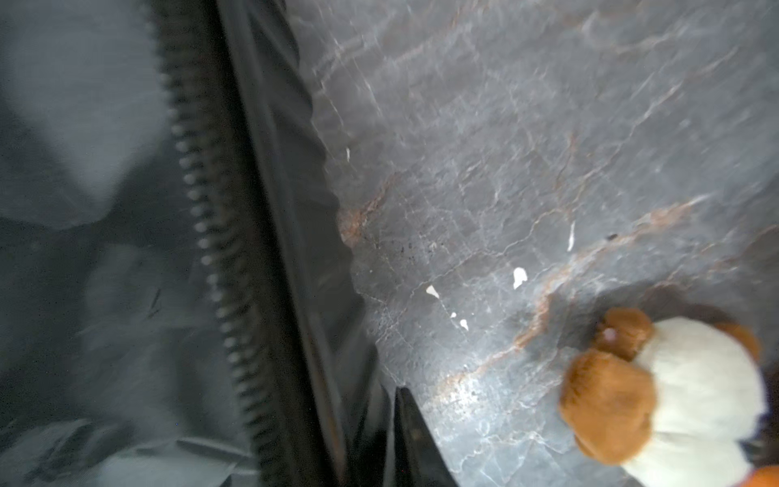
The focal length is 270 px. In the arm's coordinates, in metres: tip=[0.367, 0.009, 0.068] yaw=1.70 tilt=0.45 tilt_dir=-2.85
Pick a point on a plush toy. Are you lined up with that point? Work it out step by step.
Plush toy: pixel (663, 394)
Where the gripper would land: (387, 338)
Gap right in the image ≈ 0.118 m
Gap up in the image ≈ -0.008 m
Image right, in the arm's axes = (cos(yaw), sin(yaw)) = (cos(1.70), sin(1.70)) = (-0.129, 0.992)
Image up, in the arm's axes = (-sin(yaw), cos(yaw)) = (-0.992, -0.129)
Move = gap right × image right + gap up × image up = 0.118 × (-0.129, 0.992) + (-0.008) × (-0.992, -0.129) = (-0.007, 0.118) m
Goal = tip + move = (0.367, 0.009) + (-0.007, 0.118) = (0.360, 0.127) m
Length of the move = √((-0.007)² + 0.118²) = 0.118 m
Lined up (within 0.02 m)? 0.118 ≥ 0.02, so no
